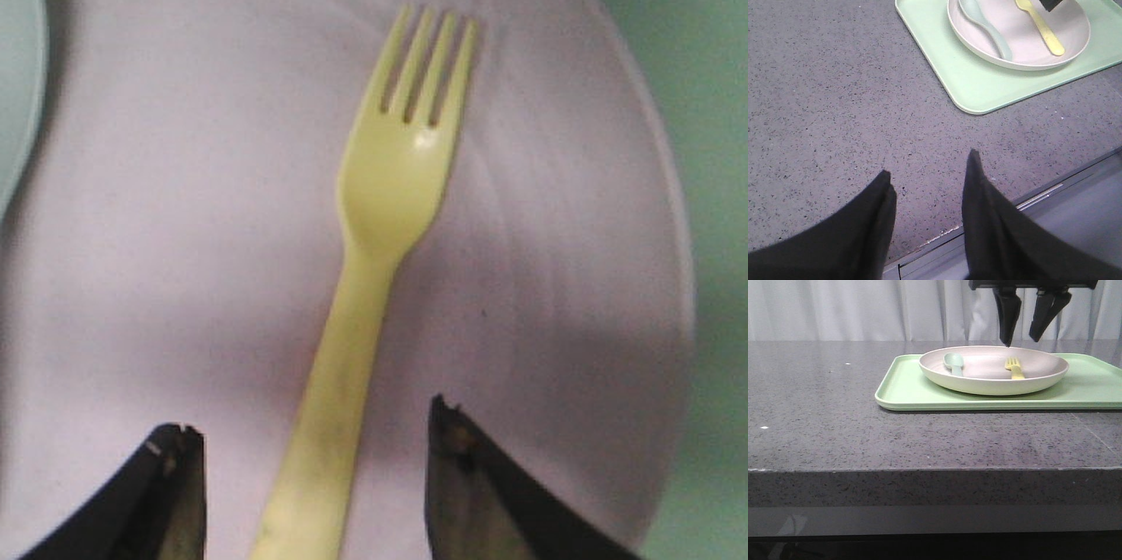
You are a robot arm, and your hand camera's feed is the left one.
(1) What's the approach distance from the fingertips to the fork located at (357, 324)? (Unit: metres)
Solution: Roughly 0.060m.
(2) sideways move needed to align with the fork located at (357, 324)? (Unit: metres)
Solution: Maybe 0.011m to the right.
